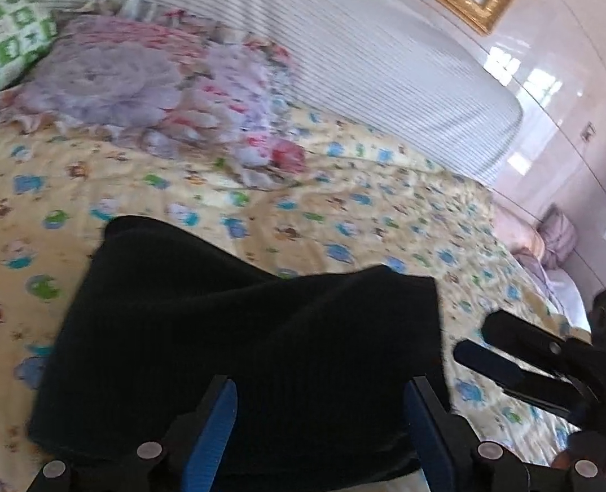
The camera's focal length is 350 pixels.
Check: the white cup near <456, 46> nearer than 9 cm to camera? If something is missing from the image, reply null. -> null
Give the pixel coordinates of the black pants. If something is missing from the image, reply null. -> <237, 342>
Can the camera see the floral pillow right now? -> Yes.
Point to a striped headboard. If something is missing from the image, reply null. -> <271, 15>
